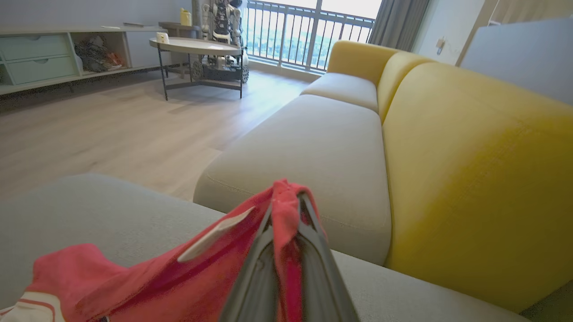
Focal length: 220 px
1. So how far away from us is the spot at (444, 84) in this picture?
64.5 cm.
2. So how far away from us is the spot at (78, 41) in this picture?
175.4 cm.
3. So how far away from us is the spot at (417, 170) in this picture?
56.6 cm.
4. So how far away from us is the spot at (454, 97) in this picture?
54.9 cm.
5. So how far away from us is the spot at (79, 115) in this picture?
147.6 cm.
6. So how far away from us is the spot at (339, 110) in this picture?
119.3 cm.
